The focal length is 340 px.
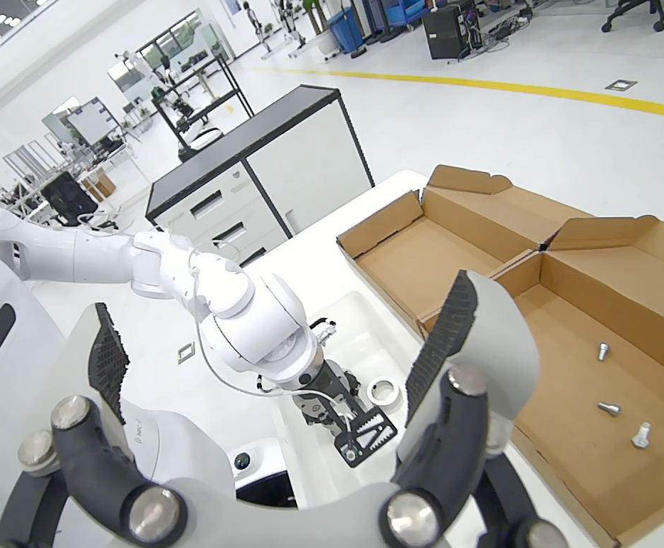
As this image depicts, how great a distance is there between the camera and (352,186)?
4.184 ft

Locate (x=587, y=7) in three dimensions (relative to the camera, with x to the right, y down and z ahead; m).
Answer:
(2.264, -2.354, 3.084)

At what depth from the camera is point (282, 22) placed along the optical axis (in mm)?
4964

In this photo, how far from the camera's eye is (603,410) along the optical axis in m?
0.424

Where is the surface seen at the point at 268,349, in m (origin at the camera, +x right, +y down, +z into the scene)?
(-0.072, 0.081, 0.361)

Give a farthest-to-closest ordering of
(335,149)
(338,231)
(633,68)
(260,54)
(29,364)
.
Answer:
(260,54) > (633,68) > (335,149) > (338,231) > (29,364)

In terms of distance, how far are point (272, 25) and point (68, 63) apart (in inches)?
126.80

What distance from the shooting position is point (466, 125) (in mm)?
2548

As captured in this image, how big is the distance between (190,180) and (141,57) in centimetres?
545.4

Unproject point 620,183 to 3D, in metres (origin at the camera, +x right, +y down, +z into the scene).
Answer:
(1.295, -0.409, 1.626)

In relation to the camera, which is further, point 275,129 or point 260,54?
point 260,54

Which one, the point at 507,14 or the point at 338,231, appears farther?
the point at 507,14

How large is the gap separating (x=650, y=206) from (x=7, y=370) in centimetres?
204.9

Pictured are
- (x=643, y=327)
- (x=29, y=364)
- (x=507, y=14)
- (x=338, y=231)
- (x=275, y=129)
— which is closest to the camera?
(x=29, y=364)

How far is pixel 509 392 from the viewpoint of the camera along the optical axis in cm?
8.3

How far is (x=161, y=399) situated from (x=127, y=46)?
5762mm

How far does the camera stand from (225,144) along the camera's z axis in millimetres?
1171

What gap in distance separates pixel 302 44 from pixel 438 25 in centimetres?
216.7

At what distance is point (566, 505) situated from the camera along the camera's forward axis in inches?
13.86

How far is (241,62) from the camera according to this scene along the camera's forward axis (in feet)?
17.162

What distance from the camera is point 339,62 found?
511.7 cm

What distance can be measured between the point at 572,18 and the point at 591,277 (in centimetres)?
385.4

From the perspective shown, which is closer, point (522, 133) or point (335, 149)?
point (335, 149)
